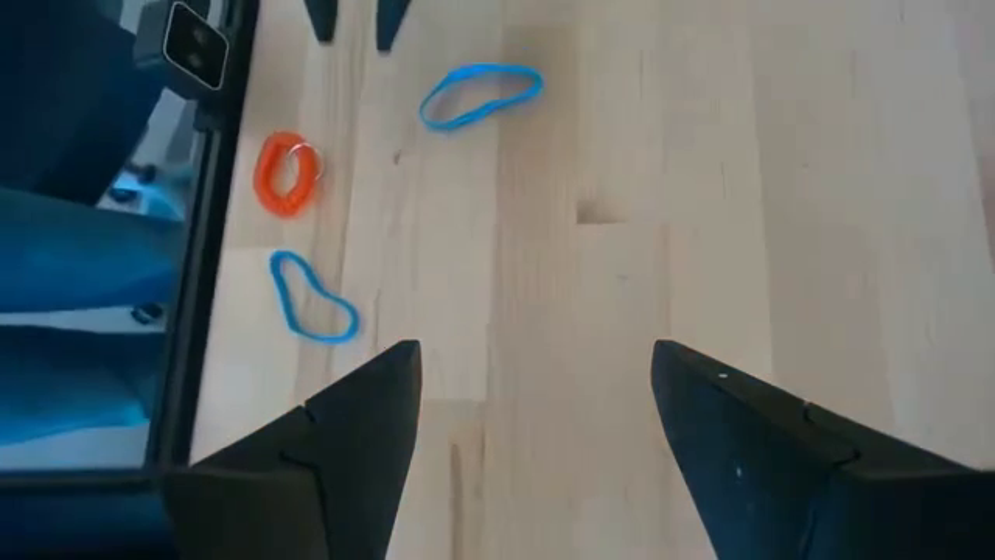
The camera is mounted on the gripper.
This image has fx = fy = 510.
Right or left: which way to slide the gripper toward the orange coil at pixel [285, 145]? Use a full sentence. Answer: Horizontally, the orange coil at pixel [285, 145] is offset from the gripper to the left.
Quick one: in the hand's frame, is the orange coil at pixel [285, 145] up or down from the tool line, and how far? Use a full sentence. Answer: The up/down move of the end effector in its own frame that lines it up with the orange coil at pixel [285, 145] is 20 mm up.
Along the approach axis only, how far from the fingertips to the orange coil at pixel [285, 145]? Use a full sentence. Answer: For the fingertips to be even with the orange coil at pixel [285, 145], the arm must advance 242 mm.
